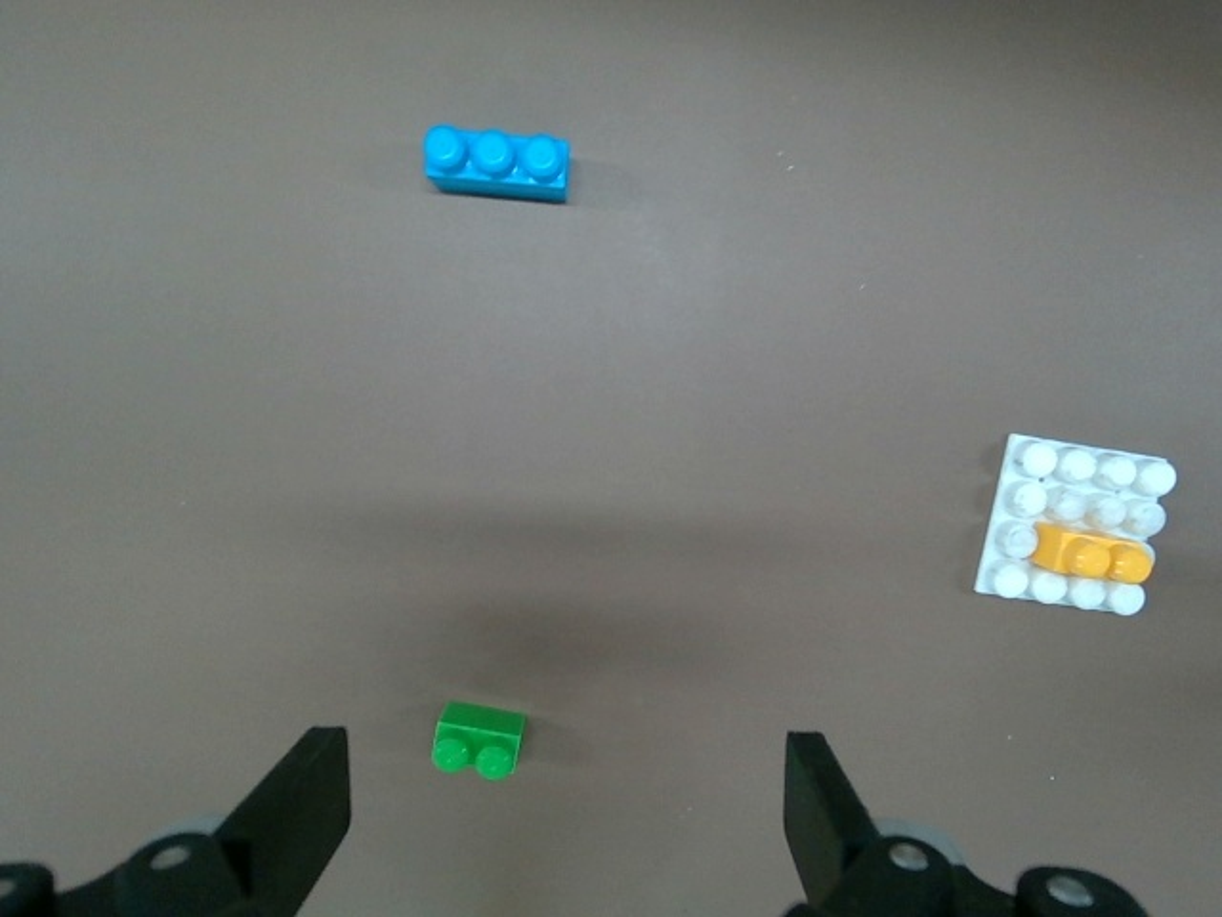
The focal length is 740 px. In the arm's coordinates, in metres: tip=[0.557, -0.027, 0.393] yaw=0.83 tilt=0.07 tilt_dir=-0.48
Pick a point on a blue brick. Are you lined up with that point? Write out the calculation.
Blue brick: pixel (493, 163)
Where the gripper would land: (593, 465)
Error right in the picture ≈ -0.059 m
Error up in the picture ≈ 0.206 m
Picture right, in the arm's axes = (cos(yaw), sin(yaw)) = (cos(0.83), sin(0.83)) = (0.675, 0.738)
Picture up, in the arm's axes = (-sin(yaw), cos(yaw)) = (-0.738, 0.675)
Move = error right × picture right + error up × picture up = -0.059 × (0.675, 0.738) + 0.206 × (-0.738, 0.675) = (-0.192, 0.096) m
Target = tip + move = (0.557, -0.027) + (-0.192, 0.096) = (0.365, 0.069) m
Length of the move = √((-0.192)² + 0.096²) = 0.215 m
Lined up (within 0.02 m)? 0.215 ≥ 0.02, so no
